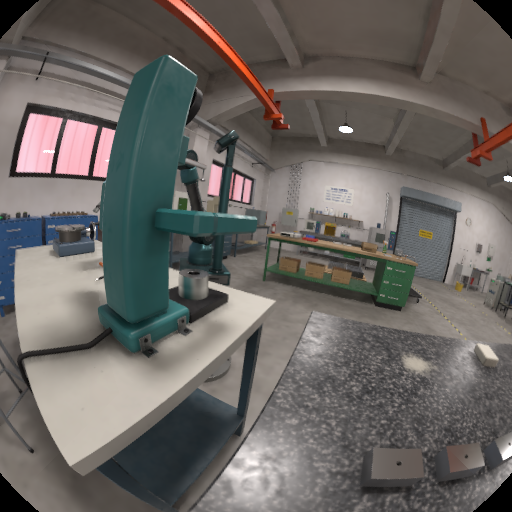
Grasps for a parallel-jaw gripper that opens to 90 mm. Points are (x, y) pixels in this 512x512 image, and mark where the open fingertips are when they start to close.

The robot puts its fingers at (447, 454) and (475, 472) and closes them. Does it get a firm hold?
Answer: No

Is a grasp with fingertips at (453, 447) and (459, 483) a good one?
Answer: Yes

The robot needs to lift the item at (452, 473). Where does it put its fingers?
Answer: [[434, 450], [452, 486]]

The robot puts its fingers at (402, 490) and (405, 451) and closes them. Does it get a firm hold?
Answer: Yes

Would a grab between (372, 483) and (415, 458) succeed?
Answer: No

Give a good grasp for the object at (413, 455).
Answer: [[384, 497], [392, 447]]

